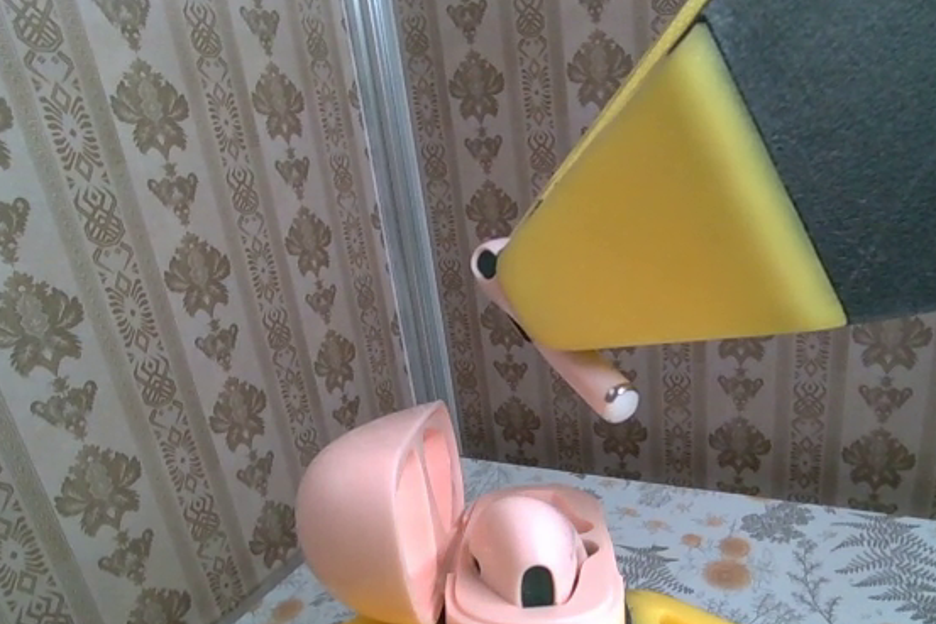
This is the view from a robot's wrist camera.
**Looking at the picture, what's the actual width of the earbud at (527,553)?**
1.3 centimeters

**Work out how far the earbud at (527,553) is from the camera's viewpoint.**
6.9 centimeters

